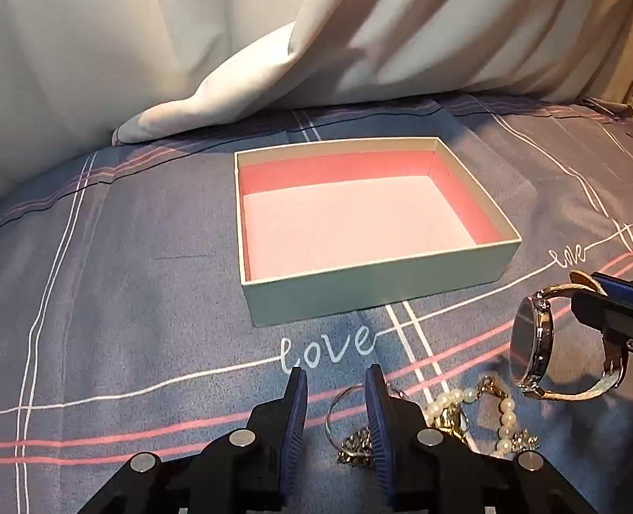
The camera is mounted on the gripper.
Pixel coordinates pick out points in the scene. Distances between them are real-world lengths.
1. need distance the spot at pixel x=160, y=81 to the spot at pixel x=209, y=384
approximately 383 millimeters
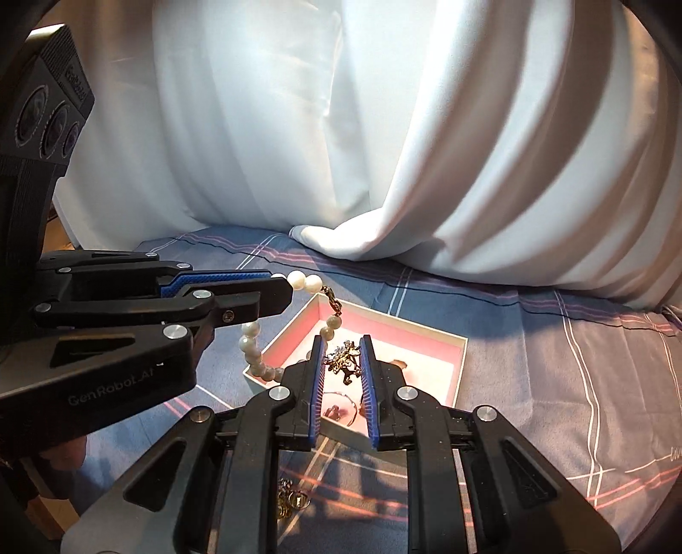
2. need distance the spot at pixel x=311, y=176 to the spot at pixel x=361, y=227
approximately 166 millimeters
